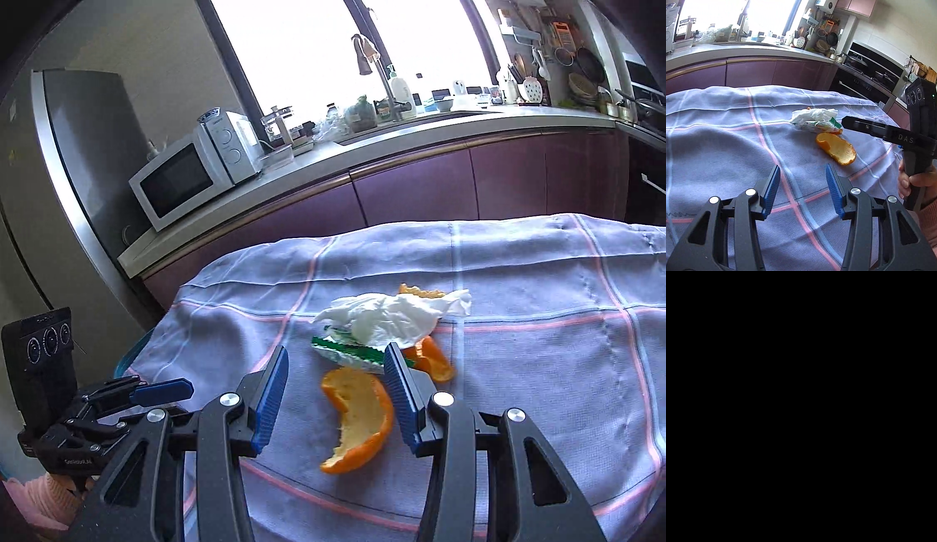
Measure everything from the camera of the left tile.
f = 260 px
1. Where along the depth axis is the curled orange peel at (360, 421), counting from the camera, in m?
Roughly 0.139 meters
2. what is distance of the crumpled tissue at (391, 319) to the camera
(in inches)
Roughly 6.5 inches
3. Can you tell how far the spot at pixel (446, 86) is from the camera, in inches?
Roughly 33.1 inches
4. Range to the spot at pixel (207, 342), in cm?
Roughly 28.9 centimeters
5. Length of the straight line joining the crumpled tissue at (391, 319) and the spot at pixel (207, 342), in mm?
Roughly 238 millimeters
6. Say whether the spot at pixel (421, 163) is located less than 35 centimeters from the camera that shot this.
No
